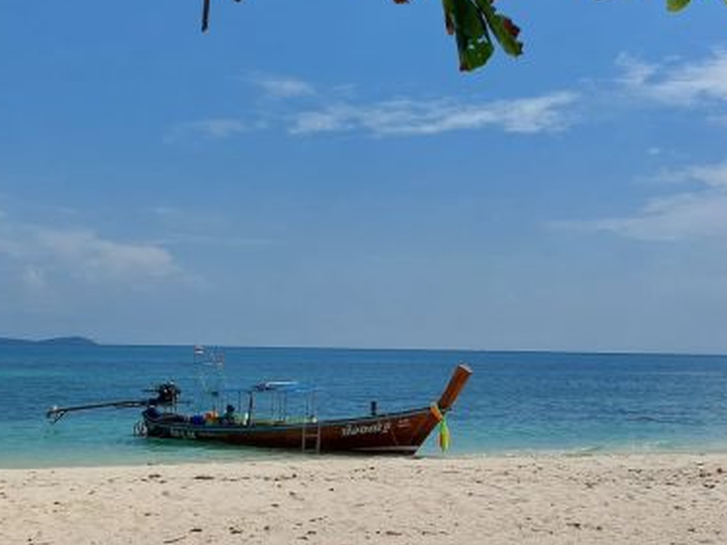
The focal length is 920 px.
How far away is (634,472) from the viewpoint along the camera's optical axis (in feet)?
44.6

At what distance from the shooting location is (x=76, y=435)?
26.6 m

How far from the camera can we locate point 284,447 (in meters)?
22.4

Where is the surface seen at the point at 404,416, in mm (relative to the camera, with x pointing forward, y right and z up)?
(21132, 878, -3299)

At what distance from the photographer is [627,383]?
74233 mm

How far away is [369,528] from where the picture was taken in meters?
8.23

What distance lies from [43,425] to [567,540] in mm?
25052

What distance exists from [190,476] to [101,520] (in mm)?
4816

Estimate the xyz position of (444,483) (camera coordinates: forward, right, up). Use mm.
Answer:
(11712, 1000, -2684)

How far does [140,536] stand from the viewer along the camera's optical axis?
305 inches

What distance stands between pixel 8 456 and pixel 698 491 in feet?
51.8

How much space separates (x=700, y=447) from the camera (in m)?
24.8

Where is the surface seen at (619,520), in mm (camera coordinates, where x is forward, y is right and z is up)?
(8971, 2408, -2377)

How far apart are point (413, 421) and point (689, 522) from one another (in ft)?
40.9

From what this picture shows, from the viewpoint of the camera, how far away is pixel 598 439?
27264mm

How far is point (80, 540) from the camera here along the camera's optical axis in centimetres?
752
